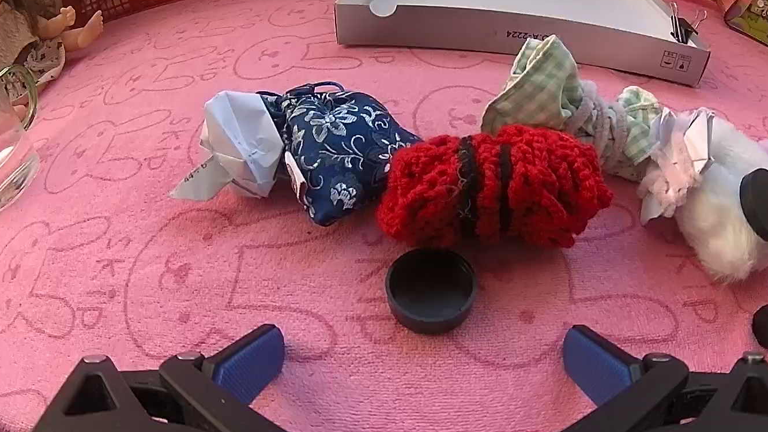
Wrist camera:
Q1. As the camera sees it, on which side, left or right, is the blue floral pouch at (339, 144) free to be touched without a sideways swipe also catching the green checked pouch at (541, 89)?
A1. Left

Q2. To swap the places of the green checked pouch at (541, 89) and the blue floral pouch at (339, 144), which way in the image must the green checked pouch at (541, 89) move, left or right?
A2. Left

